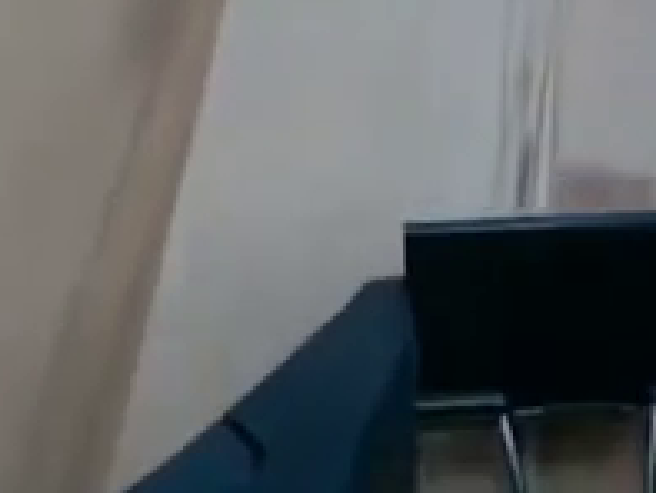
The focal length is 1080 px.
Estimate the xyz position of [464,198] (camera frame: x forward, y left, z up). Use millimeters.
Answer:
(127, -16, 6)

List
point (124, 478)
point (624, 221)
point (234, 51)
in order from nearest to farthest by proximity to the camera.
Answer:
point (624, 221), point (124, 478), point (234, 51)

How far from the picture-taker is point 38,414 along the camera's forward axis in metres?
0.122

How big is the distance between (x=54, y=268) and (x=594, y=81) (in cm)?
6.8

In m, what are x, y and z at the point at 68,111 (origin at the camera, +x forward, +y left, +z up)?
(0.137, 0.031, 0.017)

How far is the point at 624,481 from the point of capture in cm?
11.1

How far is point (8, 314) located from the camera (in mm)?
127

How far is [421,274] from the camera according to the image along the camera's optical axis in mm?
100

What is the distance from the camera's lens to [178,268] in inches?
5.00

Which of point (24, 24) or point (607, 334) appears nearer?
point (607, 334)

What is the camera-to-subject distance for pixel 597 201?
0.124m

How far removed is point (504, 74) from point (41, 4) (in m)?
0.061

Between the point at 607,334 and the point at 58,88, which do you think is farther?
the point at 58,88

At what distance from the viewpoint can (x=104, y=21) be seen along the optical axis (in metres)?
0.142

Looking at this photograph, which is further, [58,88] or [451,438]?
[58,88]

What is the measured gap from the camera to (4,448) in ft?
0.397

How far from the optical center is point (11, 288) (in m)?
0.128

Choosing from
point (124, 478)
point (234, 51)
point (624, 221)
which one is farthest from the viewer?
point (234, 51)

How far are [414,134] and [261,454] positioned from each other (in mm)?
67

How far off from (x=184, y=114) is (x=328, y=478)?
0.248 feet

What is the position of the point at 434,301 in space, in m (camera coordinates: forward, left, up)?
(0.101, -0.010, -0.005)
